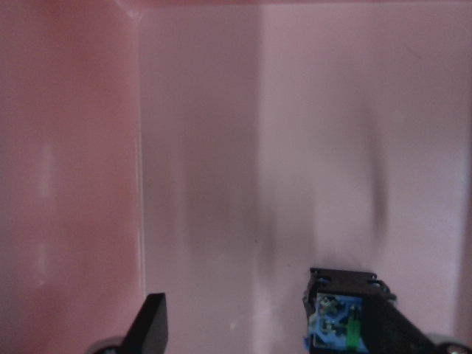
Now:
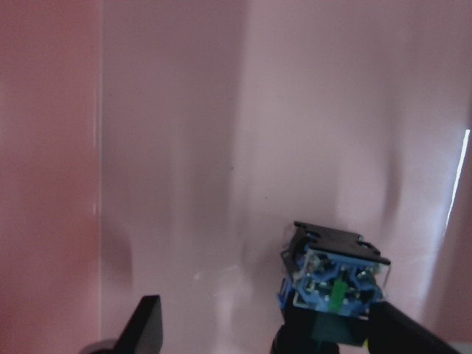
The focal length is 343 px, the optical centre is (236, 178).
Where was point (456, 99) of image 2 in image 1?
[448, 147]
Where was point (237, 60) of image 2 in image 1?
[251, 133]
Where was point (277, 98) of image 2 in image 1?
[288, 162]
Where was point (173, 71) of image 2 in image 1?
[198, 148]
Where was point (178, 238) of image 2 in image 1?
[212, 291]
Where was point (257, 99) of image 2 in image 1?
[271, 164]
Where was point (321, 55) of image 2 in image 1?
[322, 122]
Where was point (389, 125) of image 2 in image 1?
[390, 176]
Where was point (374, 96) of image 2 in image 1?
[373, 152]
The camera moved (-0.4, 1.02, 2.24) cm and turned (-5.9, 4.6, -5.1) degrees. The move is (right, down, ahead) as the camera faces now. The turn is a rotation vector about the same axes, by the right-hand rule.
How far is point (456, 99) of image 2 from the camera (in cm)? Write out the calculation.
Same point in image 1: (448, 147)
Lens distortion: small
With the camera's turn undone = (448, 147) rotated by (5.9, -4.6, 5.1) degrees = (417, 130)
Parallax in x = 417 - 456 = -39 px
Pixels from centre = 417 - 236 = 181 px
Depth = (focal length × move right - pixels from centre × move ahead) / parallax = (343 × (-0.4) - 181 × 2.24) / (-39) = (-137.2 - 405.44) / (-39) = -542.64 / (-39) = 13.9 cm
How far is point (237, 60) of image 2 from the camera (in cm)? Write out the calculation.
Same point in image 1: (251, 133)
Lens distortion: small
With the camera's turn undone = (251, 133) rotated by (5.9, -4.6, 5.1) degrees = (229, 97)
Parallax in y = 97 - 60 = 37 px
Pixels from centre = 97 - 178 = -81 px
Depth = (focal length × move down - pixels from centre × move ahead) / parallax = (343 × 1.02 - (-81) × 2.24) / 37 = (349.86 - (-181.44)) / 37 = 531.3 / 37 = 14.4 cm
